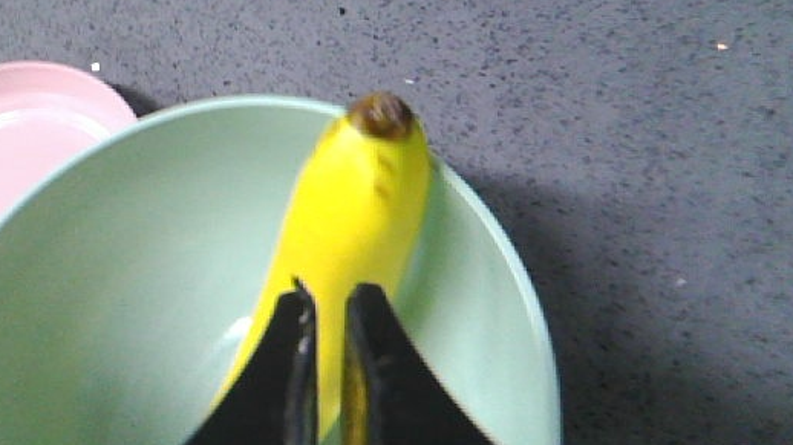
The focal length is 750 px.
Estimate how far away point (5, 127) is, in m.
0.408
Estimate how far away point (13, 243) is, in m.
0.261
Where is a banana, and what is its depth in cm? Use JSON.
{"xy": [354, 219], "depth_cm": 21.0}
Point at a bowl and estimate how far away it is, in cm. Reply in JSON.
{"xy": [78, 347], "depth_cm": 28.6}
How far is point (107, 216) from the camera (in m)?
0.277
